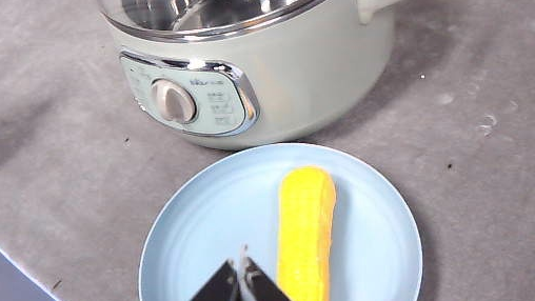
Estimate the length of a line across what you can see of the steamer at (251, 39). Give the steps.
Real size ≈ 22.1 cm
Edge pixels: (115, 39), (393, 39)
Size in pixels = 393 - 115 = 278 px
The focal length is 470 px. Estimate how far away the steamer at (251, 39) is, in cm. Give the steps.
Depth = focal length * real size / size in pixels = 470 * 22.1 / 278 = 37.4 cm
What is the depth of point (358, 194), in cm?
36.1
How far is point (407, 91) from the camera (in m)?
0.422
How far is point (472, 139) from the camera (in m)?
0.376
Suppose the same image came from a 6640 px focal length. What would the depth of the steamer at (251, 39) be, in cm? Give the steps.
Depth = focal length * real size / size in pixels = 6640 * 22.1 / 278 = 527.9 cm
